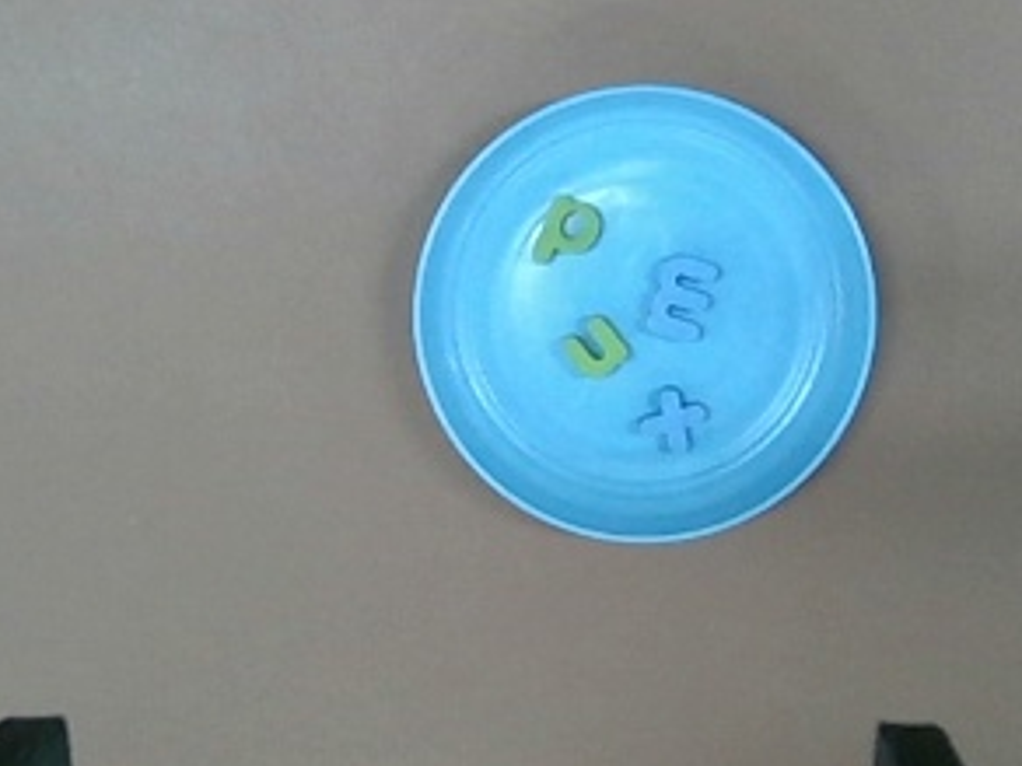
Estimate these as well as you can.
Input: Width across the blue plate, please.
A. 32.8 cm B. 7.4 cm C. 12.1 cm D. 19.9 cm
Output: D. 19.9 cm
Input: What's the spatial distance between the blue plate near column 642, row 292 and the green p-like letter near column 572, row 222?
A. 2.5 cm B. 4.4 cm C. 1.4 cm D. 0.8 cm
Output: B. 4.4 cm
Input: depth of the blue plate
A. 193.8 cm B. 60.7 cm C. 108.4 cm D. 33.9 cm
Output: B. 60.7 cm
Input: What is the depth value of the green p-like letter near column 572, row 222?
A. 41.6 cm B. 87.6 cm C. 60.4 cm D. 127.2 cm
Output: C. 60.4 cm
